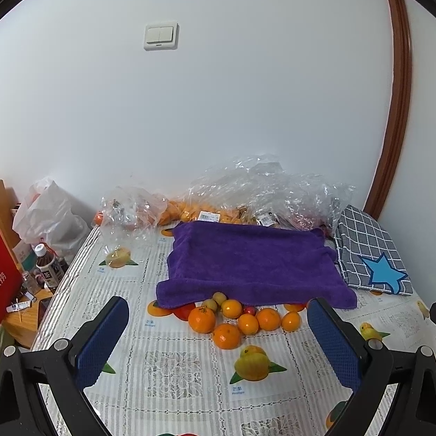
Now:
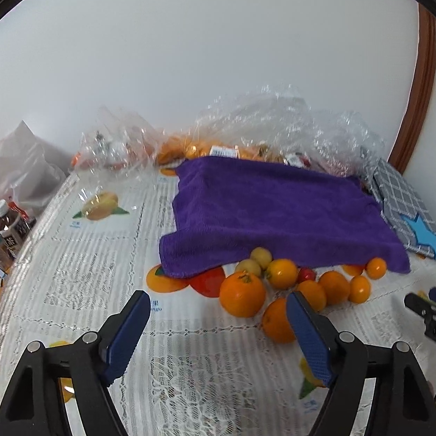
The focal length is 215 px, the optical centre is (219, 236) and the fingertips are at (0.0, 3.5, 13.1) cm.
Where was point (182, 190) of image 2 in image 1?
[174, 249]
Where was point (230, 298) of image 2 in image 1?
[194, 321]
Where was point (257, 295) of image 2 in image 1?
[209, 320]
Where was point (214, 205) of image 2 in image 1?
[193, 262]
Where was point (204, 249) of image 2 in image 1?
[184, 292]
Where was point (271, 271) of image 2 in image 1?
[222, 307]
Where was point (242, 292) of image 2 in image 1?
[200, 318]
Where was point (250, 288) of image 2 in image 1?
[205, 315]
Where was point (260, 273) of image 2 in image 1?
[216, 308]
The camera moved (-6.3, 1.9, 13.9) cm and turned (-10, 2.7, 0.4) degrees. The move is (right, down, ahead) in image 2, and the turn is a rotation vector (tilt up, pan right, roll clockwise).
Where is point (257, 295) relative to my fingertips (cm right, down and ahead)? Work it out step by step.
Match in image 1: (209, 320)
Lens distortion: small
Corrected for the turn = (209, 320) rotated by (10, -2.7, -0.4) degrees = (200, 279)
Disparity in x = 200 - 257 = -57 px
Pixels from centre = 200 - 219 = -19 px
Depth = (focal length × move right - pixels from centre × move ahead) / disparity = (215 × (-6.3) - (-19) × 13.9) / (-57) = (-1354.5 - (-264.1)) / (-57) = -1090.4 / (-57) = 19.1 cm
Right of the camera ≈ 3.5 cm
Down from the camera ≈ 5.4 cm
From the fingertips = (right, down, depth) - fingertips = (3.5, 5.4, 19.1) - (0.0, 3.5, 13.1) = (3.5, 1.9, 6.0) cm
Between the fingers? no
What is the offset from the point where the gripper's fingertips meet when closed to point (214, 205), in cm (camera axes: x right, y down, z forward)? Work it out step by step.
Match in image 1: (193, 262)
Lens distortion: small
Corrected for the turn = (193, 262) rotated by (10, -2.7, -0.4) degrees = (183, 225)
Disparity in x = 183 - 214 = -31 px
Pixels from centre = 183 - 219 = -36 px
Depth = (focal length × move right - pixels from centre × move ahead) / disparity = (215 × (-6.3) - (-36) × 13.9) / (-31) = (-1354.5 - (-500.4)) / (-31) = -854.1 / (-31) = 27.6 cm
Right of the camera = (x - centre x) × depth / focal length = (214 - 219) × 27.6 / 215 = -0.6 cm
Down from the camera = (y - centre y) × depth / focal length = (205 - 236) × 27.6 / 215 = -4.0 cm
From the fingertips = (right, down, depth) - fingertips = (-0.6, -4.0, 27.6) - (0.0, 3.5, 13.1) = (-0.6, -7.5, 14.5) cm
Between the fingers? no
